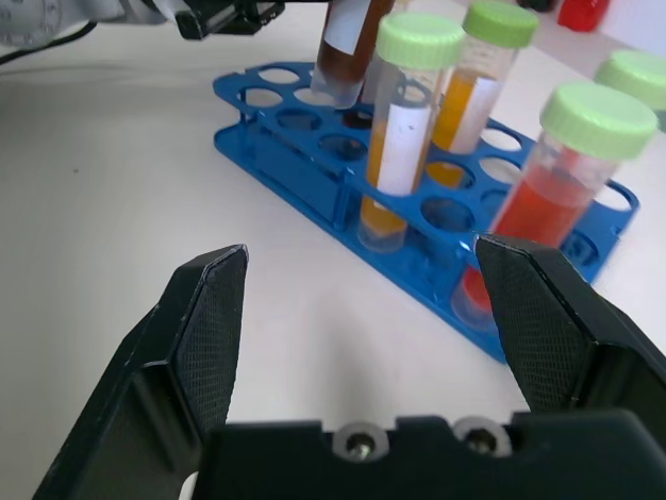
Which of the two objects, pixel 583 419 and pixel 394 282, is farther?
pixel 394 282

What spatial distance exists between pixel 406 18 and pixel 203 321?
0.512 ft

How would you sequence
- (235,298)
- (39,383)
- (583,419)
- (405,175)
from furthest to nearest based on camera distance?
1. (405,175)
2. (39,383)
3. (235,298)
4. (583,419)

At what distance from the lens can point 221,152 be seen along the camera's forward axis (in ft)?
0.921

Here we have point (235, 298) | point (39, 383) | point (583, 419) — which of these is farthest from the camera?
point (39, 383)

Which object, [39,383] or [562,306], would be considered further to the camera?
[39,383]

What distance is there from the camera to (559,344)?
0.070 meters

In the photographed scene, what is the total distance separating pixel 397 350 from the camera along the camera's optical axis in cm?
19.9

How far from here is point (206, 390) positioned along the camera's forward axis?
0.238 ft

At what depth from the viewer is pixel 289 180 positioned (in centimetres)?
24.7

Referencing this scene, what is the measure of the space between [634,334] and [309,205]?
19.9 cm

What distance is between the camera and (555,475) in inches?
1.81

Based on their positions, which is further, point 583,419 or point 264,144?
point 264,144

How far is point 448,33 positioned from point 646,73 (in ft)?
0.283

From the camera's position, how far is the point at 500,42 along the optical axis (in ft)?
0.669

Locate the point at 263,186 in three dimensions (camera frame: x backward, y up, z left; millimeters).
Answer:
(-265, 40, 44)

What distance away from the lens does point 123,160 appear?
25.9cm

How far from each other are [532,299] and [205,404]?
61mm

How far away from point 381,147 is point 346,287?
0.074 m

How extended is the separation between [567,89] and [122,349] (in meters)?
0.157

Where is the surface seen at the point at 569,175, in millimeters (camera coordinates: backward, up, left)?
(-149, 27, -84)

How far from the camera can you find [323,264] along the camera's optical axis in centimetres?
22.9

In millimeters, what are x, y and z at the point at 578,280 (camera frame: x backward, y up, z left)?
(-73, -5, -43)
